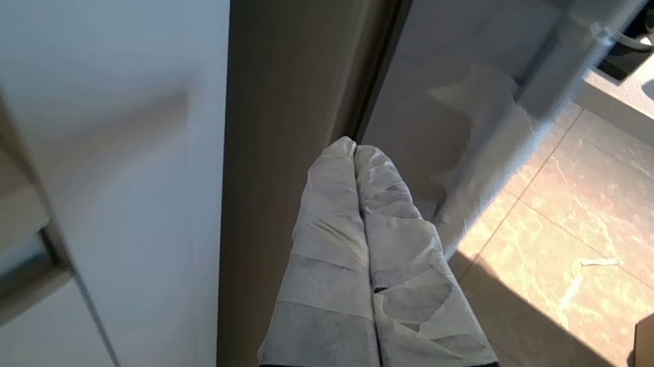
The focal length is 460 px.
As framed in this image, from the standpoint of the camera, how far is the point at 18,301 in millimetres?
157

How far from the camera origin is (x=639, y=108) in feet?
2.423

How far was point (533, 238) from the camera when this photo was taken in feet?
5.574

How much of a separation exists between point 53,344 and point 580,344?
1.597 meters

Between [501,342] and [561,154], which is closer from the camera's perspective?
[501,342]

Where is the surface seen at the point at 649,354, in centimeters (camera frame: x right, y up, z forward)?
(98.0, -52.2, 141.2)

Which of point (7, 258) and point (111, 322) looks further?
point (111, 322)

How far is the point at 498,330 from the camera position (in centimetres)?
142.5

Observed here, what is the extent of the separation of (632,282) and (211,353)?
1.702 meters

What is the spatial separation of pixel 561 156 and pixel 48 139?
2199mm

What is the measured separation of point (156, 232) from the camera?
0.213 meters

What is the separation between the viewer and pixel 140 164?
0.580ft

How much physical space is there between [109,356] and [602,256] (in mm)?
1838

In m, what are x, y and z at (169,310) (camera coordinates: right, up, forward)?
(-0.094, -0.075, 0.269)

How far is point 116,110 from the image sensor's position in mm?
151

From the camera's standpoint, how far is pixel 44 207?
5.71 inches

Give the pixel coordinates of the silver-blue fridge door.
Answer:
(461, 52)
